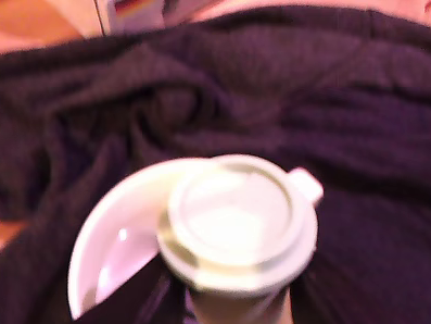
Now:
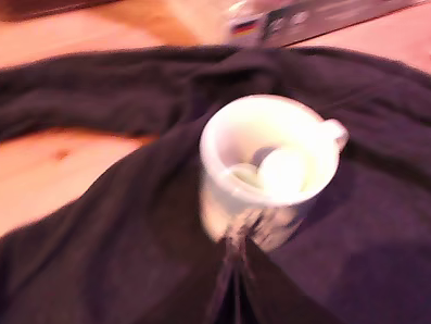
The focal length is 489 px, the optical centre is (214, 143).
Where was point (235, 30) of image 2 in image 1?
[118, 8]
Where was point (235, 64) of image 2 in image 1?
[121, 82]
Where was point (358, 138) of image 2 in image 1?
[338, 154]
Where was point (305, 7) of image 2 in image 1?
out of view
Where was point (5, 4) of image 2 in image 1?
out of view
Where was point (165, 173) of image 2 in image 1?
[38, 293]
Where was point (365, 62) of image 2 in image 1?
[325, 21]
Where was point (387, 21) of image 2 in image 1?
out of view
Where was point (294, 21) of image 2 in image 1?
out of view
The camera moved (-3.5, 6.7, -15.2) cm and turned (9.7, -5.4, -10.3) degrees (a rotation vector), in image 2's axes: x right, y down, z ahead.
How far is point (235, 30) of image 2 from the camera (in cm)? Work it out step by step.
In image 1: (118, 8)
Lens distortion: small
Without the rotation = (118, 8) rotated by (-9.7, 5.4, 10.3) degrees = (185, 84)
Parallax in y = 84 - 30 = 54 px
Pixels from centre = 84 - 143 = -59 px
Depth = (focal length * move down - pixels from centre * move ahead) / parallax = (489 * 6.7 - (-59) * (-15.2)) / 54 = (3276.3 - 896.8) / 54 = 2379.5 / 54 = 44.1 cm
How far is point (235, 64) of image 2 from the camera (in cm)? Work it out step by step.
In image 1: (121, 82)
Lens distortion: small
Without the rotation = (121, 82) rotated by (-9.7, 5.4, 10.3) degrees = (173, 154)
Parallax in y = 154 - 64 = 90 px
Pixels from centre = 154 - 143 = 11 px
Depth = (focal length * move down - pixels from centre * move ahead) / parallax = (489 * 6.7 - 11 * (-15.2)) / 90 = (3276.3 - (-167.2)) / 90 = 3443.5 / 90 = 38.3 cm
